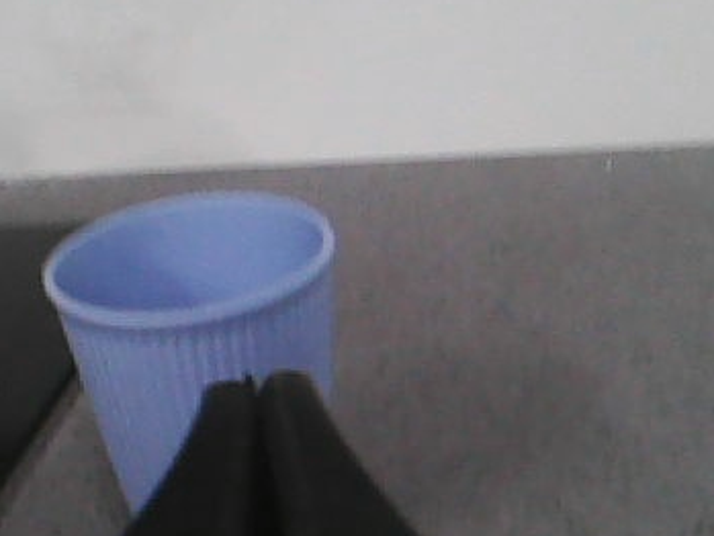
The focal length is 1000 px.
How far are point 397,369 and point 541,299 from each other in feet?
0.280

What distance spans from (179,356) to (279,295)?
34 millimetres

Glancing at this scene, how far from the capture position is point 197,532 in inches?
3.19

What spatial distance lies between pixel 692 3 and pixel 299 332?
38.3 centimetres

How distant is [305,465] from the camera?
9.2cm

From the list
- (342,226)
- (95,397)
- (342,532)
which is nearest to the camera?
(342,532)

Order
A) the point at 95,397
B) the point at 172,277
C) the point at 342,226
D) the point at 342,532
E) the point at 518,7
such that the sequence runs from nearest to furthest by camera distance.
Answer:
the point at 342,532 < the point at 95,397 < the point at 172,277 < the point at 342,226 < the point at 518,7

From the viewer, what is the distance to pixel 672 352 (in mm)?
417

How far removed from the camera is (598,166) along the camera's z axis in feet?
1.949

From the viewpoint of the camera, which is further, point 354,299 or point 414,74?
point 414,74

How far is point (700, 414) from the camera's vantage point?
0.378m

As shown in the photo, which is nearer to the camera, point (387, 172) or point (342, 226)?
point (342, 226)

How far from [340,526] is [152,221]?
26.6 cm

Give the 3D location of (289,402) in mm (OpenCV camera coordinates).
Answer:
(-7, 14, 105)

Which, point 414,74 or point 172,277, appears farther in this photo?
point 414,74

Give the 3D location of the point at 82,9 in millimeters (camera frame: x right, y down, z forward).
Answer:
(-170, -160, 601)

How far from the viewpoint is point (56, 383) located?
417mm

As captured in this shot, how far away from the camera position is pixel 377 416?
0.387 metres

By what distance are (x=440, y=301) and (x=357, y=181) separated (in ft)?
0.508

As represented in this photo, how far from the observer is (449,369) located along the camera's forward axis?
0.414 metres

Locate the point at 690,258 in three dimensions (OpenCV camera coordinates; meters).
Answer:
(0.156, -0.005, 0.491)

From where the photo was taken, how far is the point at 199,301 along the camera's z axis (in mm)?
356

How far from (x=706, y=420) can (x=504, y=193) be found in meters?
0.219
